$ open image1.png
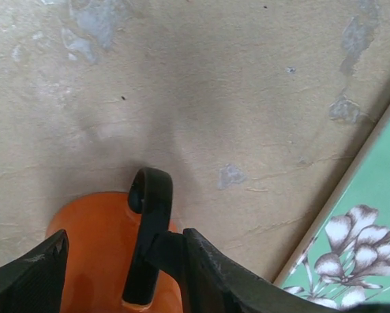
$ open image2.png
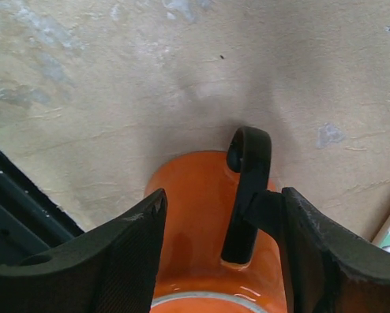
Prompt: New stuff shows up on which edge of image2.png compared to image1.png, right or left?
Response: Left

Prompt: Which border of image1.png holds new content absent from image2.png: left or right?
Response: Right

